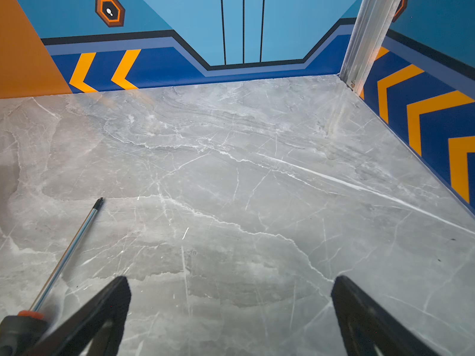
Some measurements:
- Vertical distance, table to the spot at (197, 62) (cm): 2.5
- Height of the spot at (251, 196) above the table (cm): 0.0
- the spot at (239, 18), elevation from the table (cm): 8.8
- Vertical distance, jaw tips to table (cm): 7.3
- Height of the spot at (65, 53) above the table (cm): 5.4
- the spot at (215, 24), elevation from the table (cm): 8.1
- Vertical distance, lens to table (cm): 17.7
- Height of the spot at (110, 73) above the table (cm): 1.6
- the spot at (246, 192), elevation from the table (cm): 0.0
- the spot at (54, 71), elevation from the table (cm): 2.7
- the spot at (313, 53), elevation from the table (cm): 2.6
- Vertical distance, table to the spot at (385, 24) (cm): 7.5
